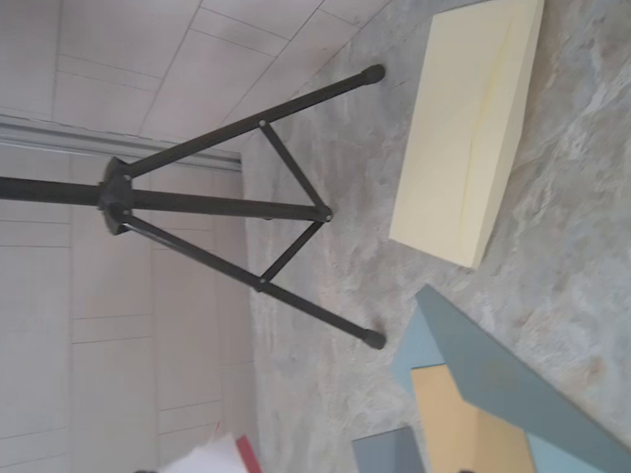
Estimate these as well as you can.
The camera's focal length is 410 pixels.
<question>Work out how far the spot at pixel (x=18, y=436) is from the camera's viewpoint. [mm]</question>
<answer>About 603 millimetres from the camera.</answer>
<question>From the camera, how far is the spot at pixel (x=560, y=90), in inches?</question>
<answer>That's 13 inches.</answer>
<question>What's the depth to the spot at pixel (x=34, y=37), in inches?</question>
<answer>Maybe 19 inches.</answer>
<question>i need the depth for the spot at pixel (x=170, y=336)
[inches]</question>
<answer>The depth is 30 inches.</answer>
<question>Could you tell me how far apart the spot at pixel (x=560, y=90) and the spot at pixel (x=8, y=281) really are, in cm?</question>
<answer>Looks like 76 centimetres.</answer>
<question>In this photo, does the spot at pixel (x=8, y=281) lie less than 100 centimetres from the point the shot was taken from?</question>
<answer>yes</answer>
